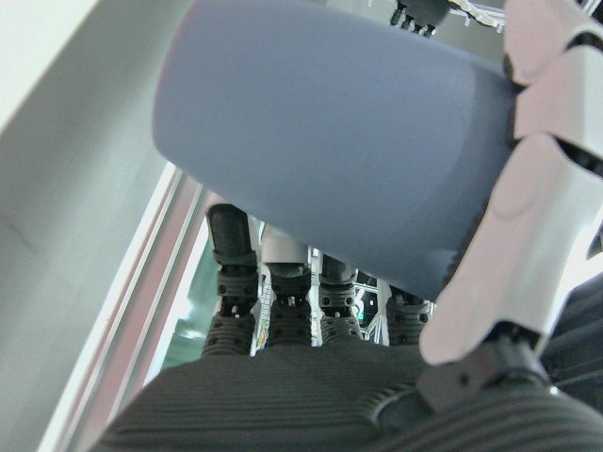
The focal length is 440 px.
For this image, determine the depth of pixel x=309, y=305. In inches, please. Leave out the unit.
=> 7.6
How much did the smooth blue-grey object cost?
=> Can't tell from the photo
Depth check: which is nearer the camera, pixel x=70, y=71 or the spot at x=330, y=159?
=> spot at x=330, y=159
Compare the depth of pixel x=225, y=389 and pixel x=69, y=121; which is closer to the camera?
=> pixel x=225, y=389
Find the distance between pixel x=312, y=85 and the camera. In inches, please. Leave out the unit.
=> 3.8
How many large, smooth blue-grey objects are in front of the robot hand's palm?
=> Just one
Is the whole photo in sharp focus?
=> No, the closest parts, such as the dark ribbed surface at the bottom, look blurry.
